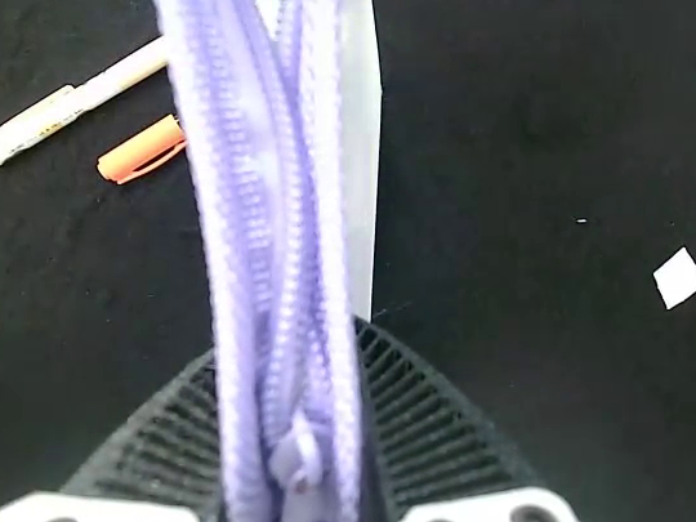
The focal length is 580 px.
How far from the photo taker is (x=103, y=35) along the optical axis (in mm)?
265

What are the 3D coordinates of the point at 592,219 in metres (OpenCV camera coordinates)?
(0.117, -0.020, 0.282)

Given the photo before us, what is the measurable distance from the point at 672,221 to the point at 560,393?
0.100 m

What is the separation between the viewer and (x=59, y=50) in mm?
264

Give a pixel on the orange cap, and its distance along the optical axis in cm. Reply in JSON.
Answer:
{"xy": [142, 150], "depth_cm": 26.2}

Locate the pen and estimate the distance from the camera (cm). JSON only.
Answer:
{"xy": [66, 103], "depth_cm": 26.1}

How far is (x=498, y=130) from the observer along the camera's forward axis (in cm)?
27.8

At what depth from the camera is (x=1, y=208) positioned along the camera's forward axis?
265 mm

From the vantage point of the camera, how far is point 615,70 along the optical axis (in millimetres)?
280

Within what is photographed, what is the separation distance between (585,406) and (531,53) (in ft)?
0.561

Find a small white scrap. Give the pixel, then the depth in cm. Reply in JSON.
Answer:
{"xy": [679, 279], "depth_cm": 28.5}

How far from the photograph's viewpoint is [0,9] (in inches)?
10.36

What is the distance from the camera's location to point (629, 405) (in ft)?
0.939

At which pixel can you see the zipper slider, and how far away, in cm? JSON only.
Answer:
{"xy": [294, 455], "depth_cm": 10.2}

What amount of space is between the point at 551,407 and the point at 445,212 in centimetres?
10.7

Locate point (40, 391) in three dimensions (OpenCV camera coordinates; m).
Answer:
(-0.141, 0.059, 0.270)

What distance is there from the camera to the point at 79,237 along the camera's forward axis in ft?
0.878

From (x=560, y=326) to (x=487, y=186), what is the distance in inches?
2.99
